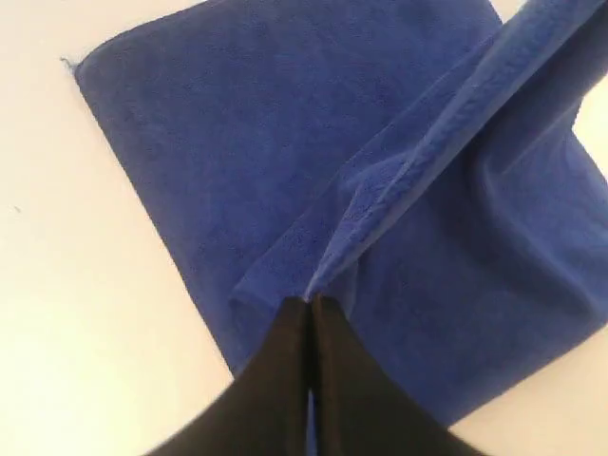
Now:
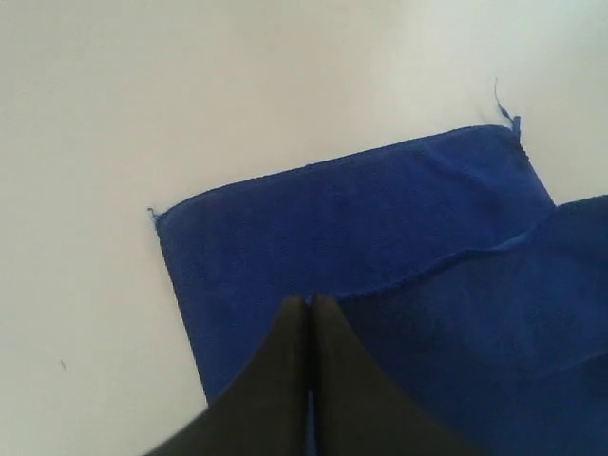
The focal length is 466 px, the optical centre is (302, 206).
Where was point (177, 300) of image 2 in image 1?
[110, 146]
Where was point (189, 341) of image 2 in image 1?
[130, 182]
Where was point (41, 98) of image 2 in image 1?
out of view
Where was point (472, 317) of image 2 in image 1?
[400, 125]
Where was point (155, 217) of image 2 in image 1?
[71, 67]
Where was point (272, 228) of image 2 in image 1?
[192, 65]
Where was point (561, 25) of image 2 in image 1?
out of view
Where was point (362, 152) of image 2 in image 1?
out of view
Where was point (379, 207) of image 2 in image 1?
[302, 29]
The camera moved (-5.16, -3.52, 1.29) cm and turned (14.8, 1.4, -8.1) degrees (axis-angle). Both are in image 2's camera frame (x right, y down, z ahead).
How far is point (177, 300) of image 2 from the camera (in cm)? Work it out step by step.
Match in image 1: (110, 146)
Lens distortion: small
Corrected for the turn = (110, 146) rotated by (-14.8, -1.4, 8.1) degrees = (100, 239)
Parallax in x = 100 - 177 = -77 px
Pixels from centre = 100 - 302 = -202 px
Depth = (focal length * move right - pixels from centre * move ahead) / parallax = (466 * (-5.16) - (-202) * 1.29) / (-77) = (-2404.56 - (-260.58)) / (-77) = -2143.98 / (-77) = 27.8 cm
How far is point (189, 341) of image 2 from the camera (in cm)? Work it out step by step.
Match in image 1: (130, 182)
Lens distortion: small
Corrected for the turn = (130, 182) rotated by (-14.8, -1.4, 8.1) degrees = (111, 278)
Parallax in x = 111 - 189 = -78 px
Pixels from centre = 111 - 302 = -191 px
Depth = (focal length * move right - pixels from centre * move ahead) / parallax = (466 * (-5.16) - (-191) * 1.29) / (-78) = (-2404.56 - (-246.39)) / (-78) = -2158.17 / (-78) = 27.7 cm
